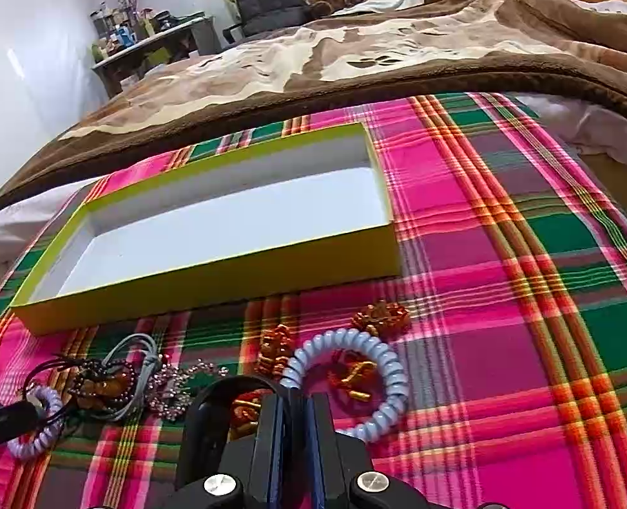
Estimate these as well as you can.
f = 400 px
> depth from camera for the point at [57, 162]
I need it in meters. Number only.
0.719
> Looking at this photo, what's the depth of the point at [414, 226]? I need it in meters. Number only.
0.240
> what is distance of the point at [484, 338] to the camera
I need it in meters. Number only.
0.166
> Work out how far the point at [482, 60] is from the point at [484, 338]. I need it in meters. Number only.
0.505
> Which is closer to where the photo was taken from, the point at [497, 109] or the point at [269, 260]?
point at [269, 260]
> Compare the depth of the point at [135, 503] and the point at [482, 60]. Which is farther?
point at [482, 60]
